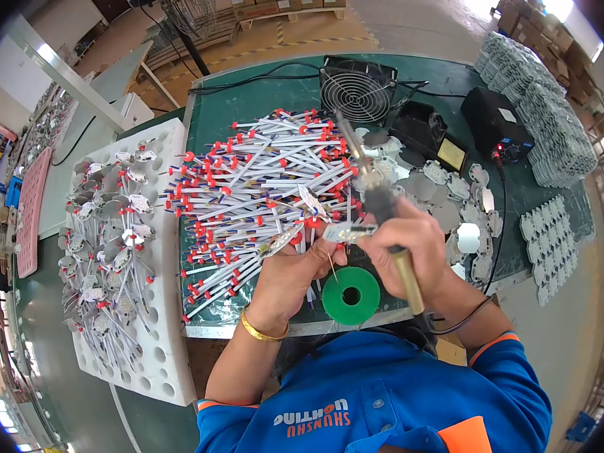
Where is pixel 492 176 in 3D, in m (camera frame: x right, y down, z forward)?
(0.382, -0.103, 0.341)

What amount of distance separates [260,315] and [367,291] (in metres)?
0.12

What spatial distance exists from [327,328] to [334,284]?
0.312ft

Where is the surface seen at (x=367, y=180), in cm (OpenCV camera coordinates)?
(10.3, -7.3, 34.9)

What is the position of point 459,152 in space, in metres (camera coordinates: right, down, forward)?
(0.295, -0.140, 0.346)

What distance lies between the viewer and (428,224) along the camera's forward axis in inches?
5.45

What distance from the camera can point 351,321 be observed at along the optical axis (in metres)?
0.25

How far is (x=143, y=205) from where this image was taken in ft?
1.08

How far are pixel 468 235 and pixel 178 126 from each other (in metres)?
0.58

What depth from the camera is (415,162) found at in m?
0.34

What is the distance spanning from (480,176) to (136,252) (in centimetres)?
63.8

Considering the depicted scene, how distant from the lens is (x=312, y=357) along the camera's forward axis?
380mm

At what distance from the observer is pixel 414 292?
0.17 metres

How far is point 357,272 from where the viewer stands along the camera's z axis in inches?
10.29

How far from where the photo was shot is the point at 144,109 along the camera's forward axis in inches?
22.90

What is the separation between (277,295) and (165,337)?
239 mm

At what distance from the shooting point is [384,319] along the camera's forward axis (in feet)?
1.02

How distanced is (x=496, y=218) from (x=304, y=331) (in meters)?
0.40
